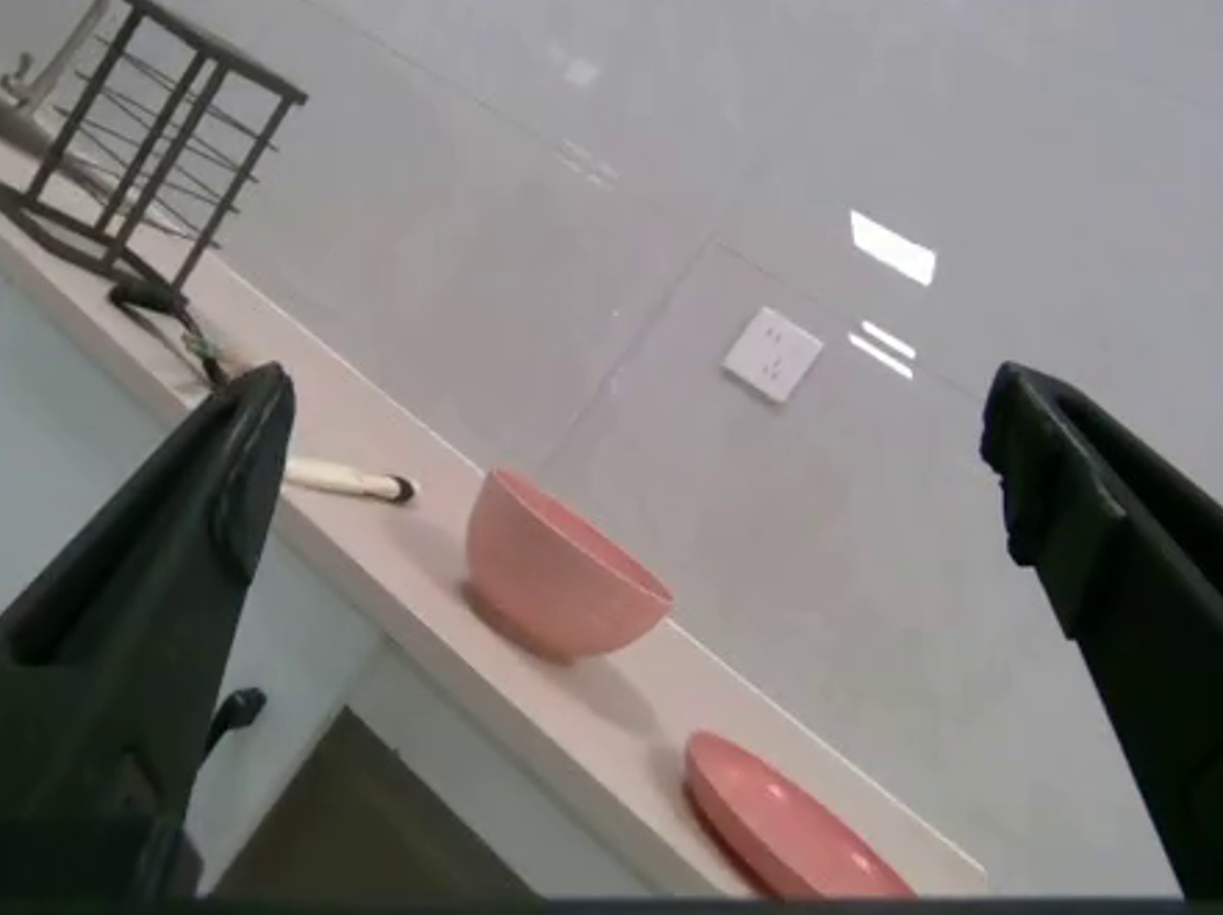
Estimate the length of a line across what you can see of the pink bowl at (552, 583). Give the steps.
True size ≈ 11.7 cm
Endpoints: (470, 524), (630, 639)
Size in the image = √((630 − 470)² + (639 − 524)²) = 197 px
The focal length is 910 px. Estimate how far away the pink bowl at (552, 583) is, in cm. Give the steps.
Distance = focal length × true size / size in the image = 910 × 11.7 / 197 = 54.0 cm
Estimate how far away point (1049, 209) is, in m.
0.96
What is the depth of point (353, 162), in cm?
127.7
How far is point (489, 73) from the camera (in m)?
1.22
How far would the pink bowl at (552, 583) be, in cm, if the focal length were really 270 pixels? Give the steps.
Distance = focal length × true size / size in the image = 270 × 11.7 / 197 = 16.0 cm
